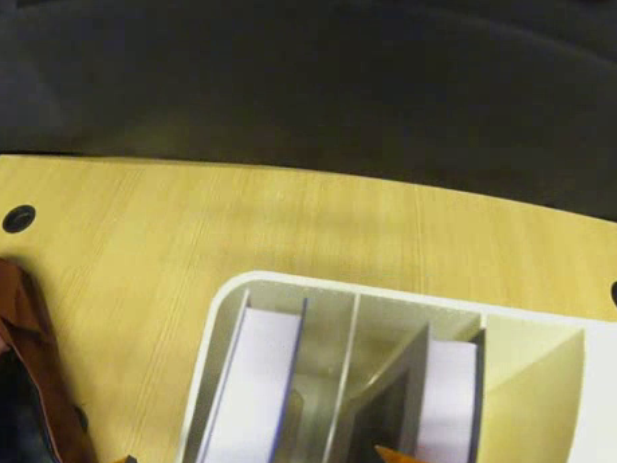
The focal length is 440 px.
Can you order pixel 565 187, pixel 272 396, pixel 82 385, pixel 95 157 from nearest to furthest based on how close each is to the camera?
1. pixel 272 396
2. pixel 82 385
3. pixel 565 187
4. pixel 95 157

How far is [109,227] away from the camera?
505 millimetres

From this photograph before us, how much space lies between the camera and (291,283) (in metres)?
0.254

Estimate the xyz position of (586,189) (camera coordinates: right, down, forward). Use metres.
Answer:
(0.353, -0.069, 0.459)

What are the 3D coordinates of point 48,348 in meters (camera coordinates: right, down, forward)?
(-0.269, 0.135, 0.377)

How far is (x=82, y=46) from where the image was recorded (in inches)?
13.63

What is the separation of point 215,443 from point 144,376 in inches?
10.84

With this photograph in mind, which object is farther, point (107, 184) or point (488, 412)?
point (107, 184)

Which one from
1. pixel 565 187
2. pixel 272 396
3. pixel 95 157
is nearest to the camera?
pixel 272 396

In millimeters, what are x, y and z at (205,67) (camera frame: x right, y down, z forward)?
(-89, -177, 372)

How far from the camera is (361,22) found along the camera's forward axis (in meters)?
0.299

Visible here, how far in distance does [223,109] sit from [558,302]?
1.524 ft

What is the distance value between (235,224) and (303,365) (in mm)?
226

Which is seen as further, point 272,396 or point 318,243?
point 318,243

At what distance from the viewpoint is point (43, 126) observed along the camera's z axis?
0.480 meters

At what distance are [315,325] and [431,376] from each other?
0.123 meters

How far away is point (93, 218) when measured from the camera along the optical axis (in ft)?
1.684

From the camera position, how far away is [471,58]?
1.013ft

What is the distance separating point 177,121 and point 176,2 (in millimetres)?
193

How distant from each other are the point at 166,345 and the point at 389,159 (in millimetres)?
341

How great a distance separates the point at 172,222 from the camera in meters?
0.511

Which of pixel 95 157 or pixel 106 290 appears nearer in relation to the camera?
pixel 106 290

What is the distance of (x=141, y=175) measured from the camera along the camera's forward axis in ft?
1.837
